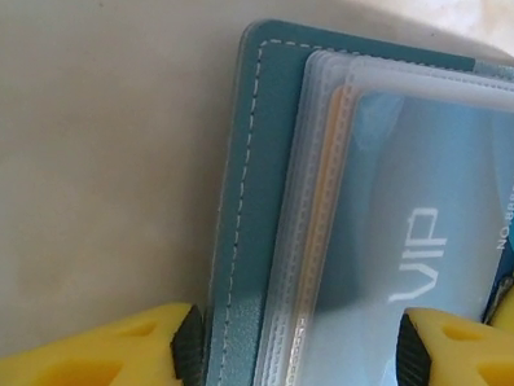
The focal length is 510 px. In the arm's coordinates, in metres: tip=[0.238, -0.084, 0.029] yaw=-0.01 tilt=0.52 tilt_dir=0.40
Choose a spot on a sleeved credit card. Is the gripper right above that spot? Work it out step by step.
Sleeved credit card: at (435, 205)
Spot straight below the gripper: (296, 324)
Offset right in the picture ≈ 0.029 m
Offset up in the picture ≈ 0.020 m
Picture right, in the arm's axes = (cos(yaw), sin(yaw)) = (cos(-0.01), sin(-0.01)) = (1.000, -0.010)
Picture up, in the arm's axes = (-sin(yaw), cos(yaw)) = (0.010, 1.000)
Move = offset right * picture right + offset up * picture up = 0.029 * (1.000, -0.010) + 0.020 * (0.010, 1.000) = (0.029, 0.020) m
Goal = tip + move = (0.238, -0.084) + (0.029, 0.020) = (0.267, -0.064) m
Distance to move = sqrt(0.029^2 + 0.020^2) = 0.035 m
Lined up (within 0.02 m)? 0.035 >= 0.02, so no
